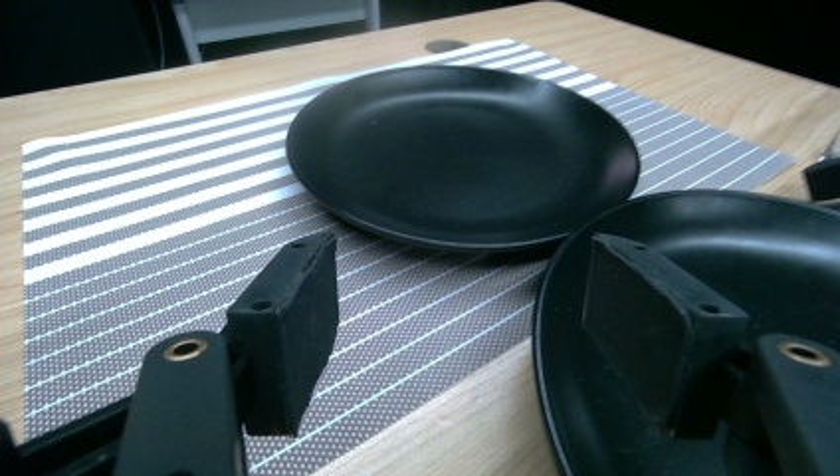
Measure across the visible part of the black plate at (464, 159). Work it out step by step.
Real size ≈ 20.0 cm
Edges: (287, 147), (637, 169)
Apparent size = √((637 − 287)² + (169 − 147)²) = 351 px
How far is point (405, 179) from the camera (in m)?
0.26
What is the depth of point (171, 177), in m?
0.27
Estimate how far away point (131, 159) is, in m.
0.28
